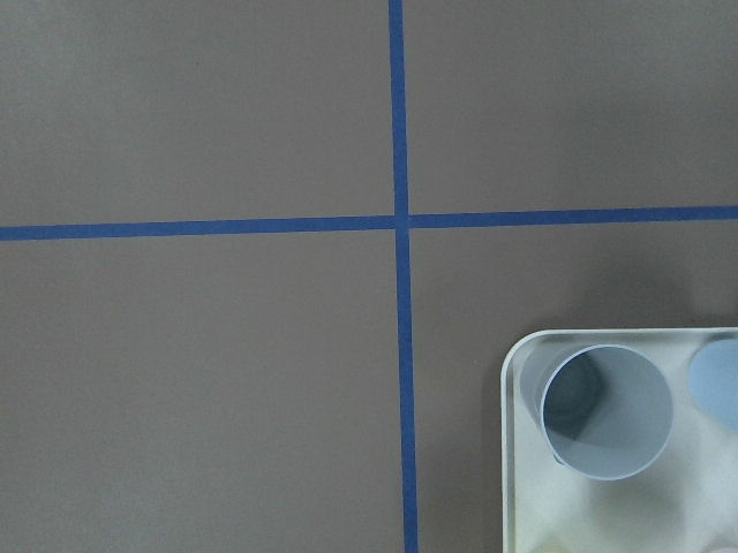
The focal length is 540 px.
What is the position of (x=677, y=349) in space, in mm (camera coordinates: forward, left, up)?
(384, -221, -50)

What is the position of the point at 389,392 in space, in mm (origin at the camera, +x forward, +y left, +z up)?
(385, -14, -81)

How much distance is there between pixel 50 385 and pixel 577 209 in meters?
0.399

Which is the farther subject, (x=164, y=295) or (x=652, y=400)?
(x=164, y=295)

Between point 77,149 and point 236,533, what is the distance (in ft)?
0.983

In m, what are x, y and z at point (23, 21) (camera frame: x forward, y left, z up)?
(0.383, 0.249, 0.186)

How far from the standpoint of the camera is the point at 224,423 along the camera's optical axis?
1.264 ft

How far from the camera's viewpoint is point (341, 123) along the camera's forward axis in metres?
0.384

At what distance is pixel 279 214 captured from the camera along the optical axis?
0.384m

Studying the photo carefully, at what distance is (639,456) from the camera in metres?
0.314

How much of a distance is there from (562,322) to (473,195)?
0.111m

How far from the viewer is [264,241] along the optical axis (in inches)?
15.14

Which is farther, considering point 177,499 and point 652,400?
point 177,499

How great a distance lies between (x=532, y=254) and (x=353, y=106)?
166 millimetres

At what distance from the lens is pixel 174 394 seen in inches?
15.16

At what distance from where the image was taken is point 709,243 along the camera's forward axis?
38.5 cm

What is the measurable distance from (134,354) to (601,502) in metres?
0.352

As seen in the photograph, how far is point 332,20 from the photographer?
0.383 meters

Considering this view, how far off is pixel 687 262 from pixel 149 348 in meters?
0.392

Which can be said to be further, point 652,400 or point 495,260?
point 495,260

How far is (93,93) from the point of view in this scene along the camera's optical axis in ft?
1.259
